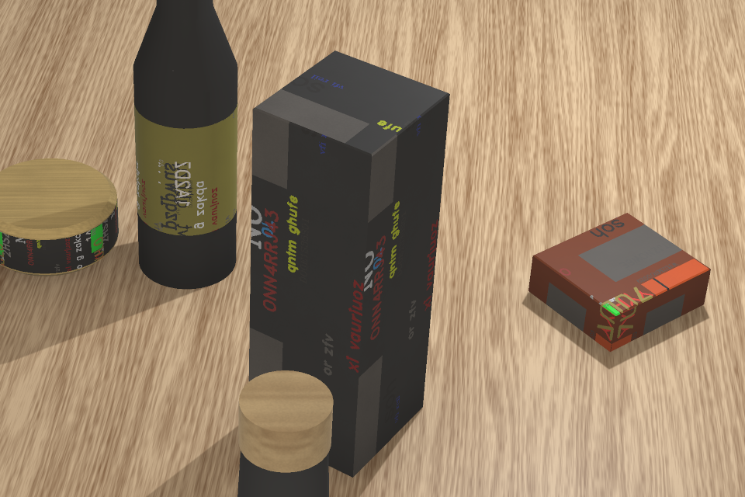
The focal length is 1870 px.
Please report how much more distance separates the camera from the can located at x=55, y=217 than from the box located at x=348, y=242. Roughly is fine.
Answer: 8 in
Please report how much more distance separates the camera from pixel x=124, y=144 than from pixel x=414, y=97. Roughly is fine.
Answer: 13 in
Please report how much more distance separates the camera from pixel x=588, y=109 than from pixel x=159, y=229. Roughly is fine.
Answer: 8 in
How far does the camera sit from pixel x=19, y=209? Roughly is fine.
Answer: 44 in
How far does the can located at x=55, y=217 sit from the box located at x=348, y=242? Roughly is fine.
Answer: 11 in
